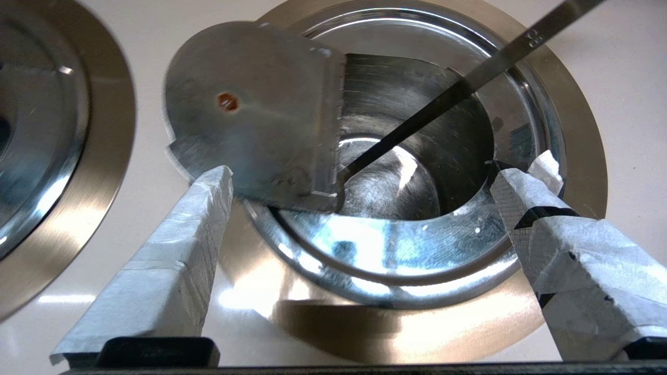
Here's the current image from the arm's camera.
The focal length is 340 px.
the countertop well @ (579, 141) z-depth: 25.3 cm
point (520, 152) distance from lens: 24.7 cm
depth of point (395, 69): 26.6 cm
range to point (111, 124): 24.0 cm
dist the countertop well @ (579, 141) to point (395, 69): 15.0 cm
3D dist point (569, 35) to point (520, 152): 13.0 cm
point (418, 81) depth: 26.5 cm
